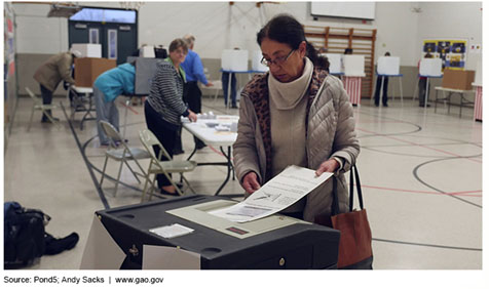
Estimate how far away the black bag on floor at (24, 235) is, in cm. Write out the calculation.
Endpoints: (16, 201), (16, 268)
Real size ≈ 39.1 cm
Size in the image = 268 − 201 = 67 px
Focal length ≈ 520 px
Depth = focal length × real size ÷ size in the image = 520 × 39.1 ÷ 67 = 303.5 cm
